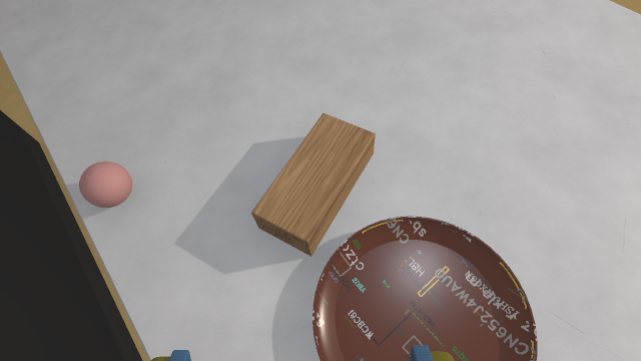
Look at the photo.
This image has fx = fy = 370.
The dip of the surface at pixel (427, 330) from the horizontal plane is 0 deg.
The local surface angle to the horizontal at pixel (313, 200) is 0 deg.
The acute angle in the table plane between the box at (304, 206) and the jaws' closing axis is 59 deg.
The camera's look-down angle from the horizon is 59 deg.
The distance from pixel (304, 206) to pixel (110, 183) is 17.5 centimetres.
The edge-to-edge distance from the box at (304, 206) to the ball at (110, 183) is 12.6 centimetres.
